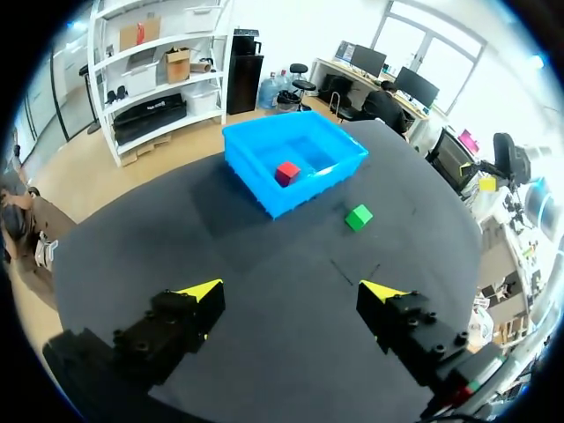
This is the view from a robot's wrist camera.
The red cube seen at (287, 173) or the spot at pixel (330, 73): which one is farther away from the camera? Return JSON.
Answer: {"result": "spot at pixel (330, 73)"}
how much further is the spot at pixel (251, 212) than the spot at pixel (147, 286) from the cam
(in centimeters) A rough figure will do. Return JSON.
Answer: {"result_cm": 10}
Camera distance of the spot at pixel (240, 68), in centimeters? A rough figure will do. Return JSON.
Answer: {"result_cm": 129}
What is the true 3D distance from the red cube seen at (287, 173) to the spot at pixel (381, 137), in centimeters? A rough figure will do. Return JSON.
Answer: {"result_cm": 47}
